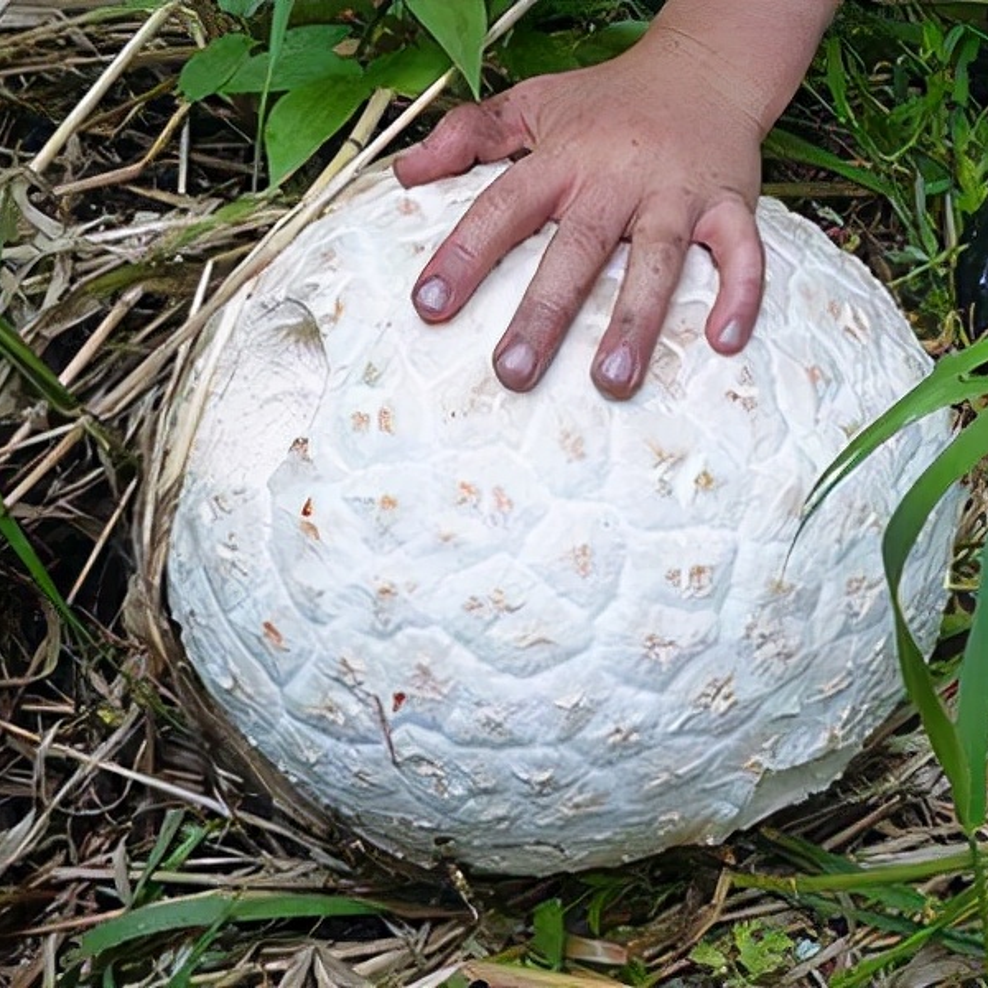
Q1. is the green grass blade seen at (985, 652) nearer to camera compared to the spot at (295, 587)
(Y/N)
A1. Y

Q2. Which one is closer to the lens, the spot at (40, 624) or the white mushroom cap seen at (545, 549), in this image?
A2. the white mushroom cap seen at (545, 549)

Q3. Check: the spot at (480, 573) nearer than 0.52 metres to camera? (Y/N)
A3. N

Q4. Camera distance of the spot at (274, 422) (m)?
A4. 0.978 metres

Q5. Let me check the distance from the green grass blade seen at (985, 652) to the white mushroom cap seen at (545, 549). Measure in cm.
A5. 20.2 centimetres

